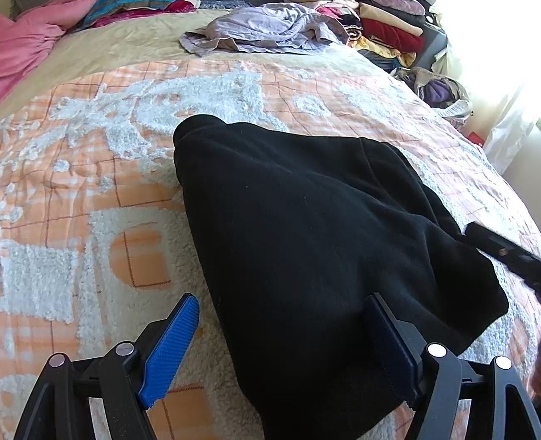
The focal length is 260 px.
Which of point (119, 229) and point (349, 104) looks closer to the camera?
point (119, 229)

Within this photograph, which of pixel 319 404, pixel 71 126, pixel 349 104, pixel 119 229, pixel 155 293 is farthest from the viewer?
pixel 349 104

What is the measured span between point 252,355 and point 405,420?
0.427 feet

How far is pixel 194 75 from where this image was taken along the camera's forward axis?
38.6 cm

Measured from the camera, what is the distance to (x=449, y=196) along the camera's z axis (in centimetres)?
29.3

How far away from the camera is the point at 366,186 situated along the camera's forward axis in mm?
198

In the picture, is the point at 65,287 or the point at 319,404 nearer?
the point at 319,404

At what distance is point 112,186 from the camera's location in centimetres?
21.2

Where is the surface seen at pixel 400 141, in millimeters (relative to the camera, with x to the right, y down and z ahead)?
(202, -125, 356)

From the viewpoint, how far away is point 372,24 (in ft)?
3.905

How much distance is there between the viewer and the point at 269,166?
0.571 ft

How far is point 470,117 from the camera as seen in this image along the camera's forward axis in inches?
48.87

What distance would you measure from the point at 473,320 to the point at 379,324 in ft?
0.346

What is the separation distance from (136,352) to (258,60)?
0.591 m

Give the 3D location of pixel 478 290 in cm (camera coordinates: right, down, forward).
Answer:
(14.3, 4.7, 13.0)

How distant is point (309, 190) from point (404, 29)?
184.6 cm

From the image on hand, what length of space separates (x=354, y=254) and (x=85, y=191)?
0.786ft

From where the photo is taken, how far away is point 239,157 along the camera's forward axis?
0.173m

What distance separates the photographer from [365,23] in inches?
46.99

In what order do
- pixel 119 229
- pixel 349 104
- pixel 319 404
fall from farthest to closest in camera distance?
pixel 349 104 → pixel 119 229 → pixel 319 404

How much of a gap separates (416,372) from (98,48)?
979 mm

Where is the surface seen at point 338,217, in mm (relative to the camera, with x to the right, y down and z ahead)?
(40, -2, 150)
